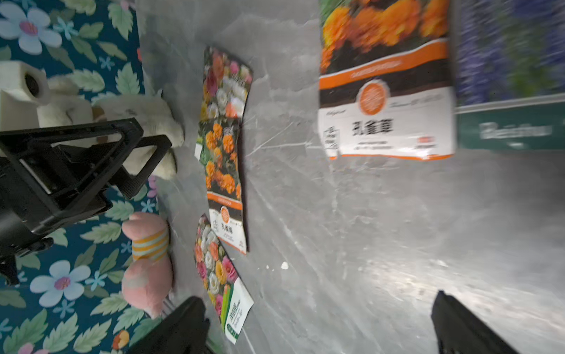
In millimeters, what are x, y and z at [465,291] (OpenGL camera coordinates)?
(120, -70, -142)

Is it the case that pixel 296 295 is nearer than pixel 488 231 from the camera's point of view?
No

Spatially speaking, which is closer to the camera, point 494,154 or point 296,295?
point 494,154

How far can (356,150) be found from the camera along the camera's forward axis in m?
0.194

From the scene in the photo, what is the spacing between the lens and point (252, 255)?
334 millimetres

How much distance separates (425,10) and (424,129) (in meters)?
0.072

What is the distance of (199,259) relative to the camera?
47.1 centimetres

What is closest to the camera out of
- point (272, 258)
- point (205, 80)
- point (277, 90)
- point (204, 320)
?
point (204, 320)

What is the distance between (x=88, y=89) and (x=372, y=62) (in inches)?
27.09

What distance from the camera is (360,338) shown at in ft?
0.687

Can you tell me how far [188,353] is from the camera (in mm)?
89

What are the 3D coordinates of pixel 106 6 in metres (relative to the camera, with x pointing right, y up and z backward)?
(-0.420, 0.384, -0.625)

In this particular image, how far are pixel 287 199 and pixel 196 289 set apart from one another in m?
0.354

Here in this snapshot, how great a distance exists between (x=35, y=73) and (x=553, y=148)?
401 millimetres

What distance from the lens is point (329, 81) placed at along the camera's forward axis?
0.207m

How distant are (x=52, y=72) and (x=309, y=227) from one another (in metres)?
0.675

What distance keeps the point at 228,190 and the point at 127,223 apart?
30.2 cm

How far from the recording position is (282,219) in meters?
0.276

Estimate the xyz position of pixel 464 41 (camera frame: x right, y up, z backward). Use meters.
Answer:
(0.110, 0.077, -0.130)

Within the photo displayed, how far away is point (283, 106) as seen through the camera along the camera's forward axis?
10.11 inches

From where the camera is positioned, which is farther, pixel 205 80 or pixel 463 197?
pixel 205 80

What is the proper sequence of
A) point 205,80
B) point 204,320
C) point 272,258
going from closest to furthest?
point 204,320 → point 272,258 → point 205,80

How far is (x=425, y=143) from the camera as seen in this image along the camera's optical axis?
15.2cm
